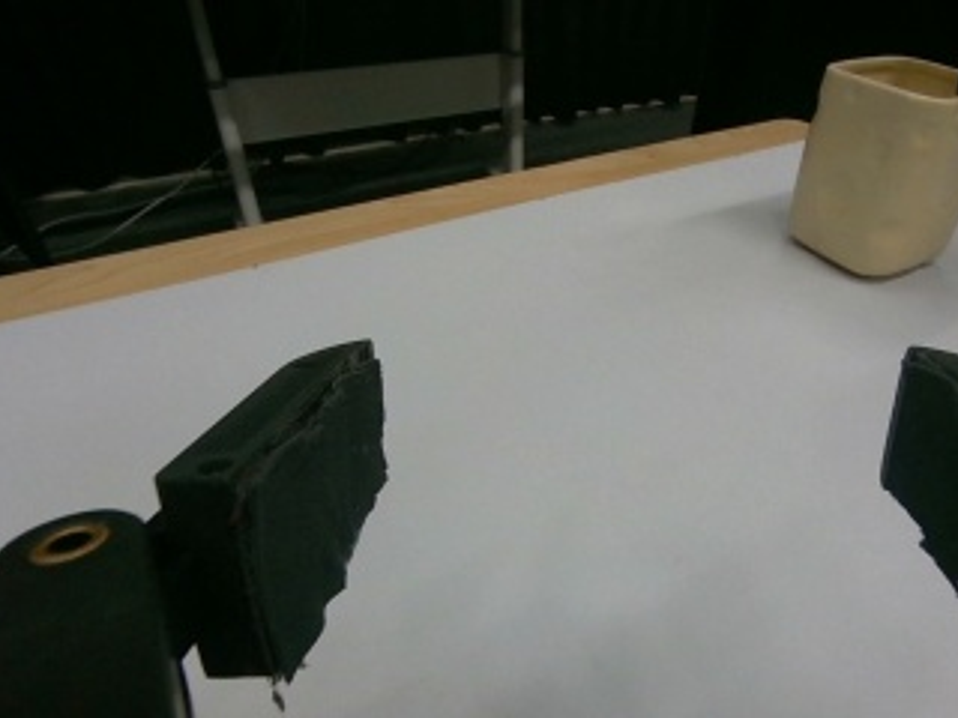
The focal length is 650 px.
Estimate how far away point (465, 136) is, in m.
2.290
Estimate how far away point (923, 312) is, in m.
0.375
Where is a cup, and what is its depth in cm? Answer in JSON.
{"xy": [899, 166], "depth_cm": 35.3}
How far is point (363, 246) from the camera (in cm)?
40.2
